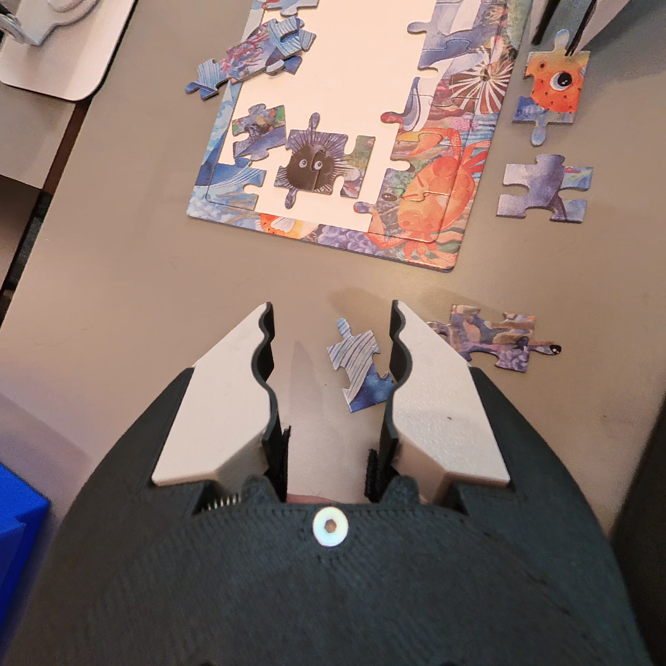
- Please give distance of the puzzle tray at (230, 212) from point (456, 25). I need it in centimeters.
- about 20.7 cm
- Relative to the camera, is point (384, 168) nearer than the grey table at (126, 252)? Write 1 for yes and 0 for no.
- 1
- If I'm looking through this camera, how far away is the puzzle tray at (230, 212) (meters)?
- about 0.225 m
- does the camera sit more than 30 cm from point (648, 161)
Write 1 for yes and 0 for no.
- 0
